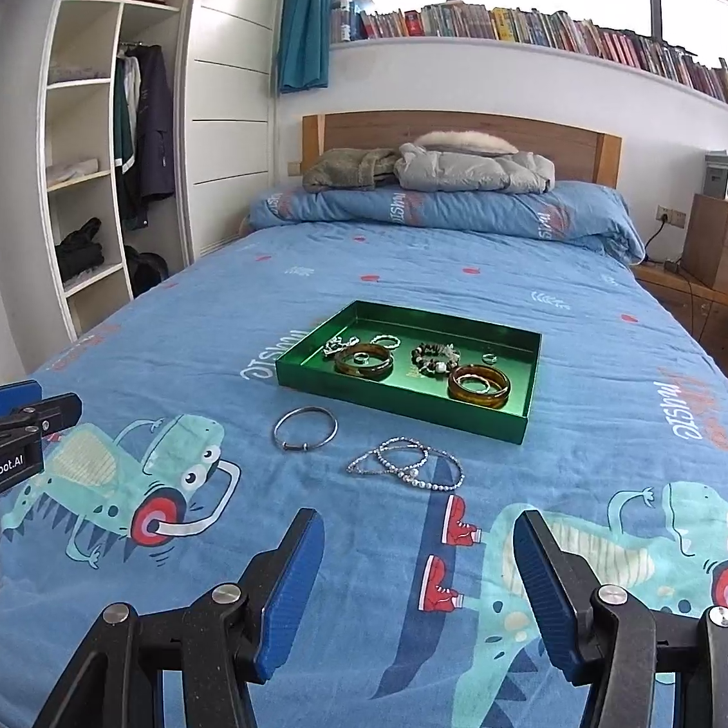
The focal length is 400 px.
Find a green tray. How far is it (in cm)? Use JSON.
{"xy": [407, 392], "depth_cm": 41.7}
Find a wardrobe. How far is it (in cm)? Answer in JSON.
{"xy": [221, 172], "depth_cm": 142.7}
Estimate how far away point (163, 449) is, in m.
0.381
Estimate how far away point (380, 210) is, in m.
1.355
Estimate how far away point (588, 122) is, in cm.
140.2
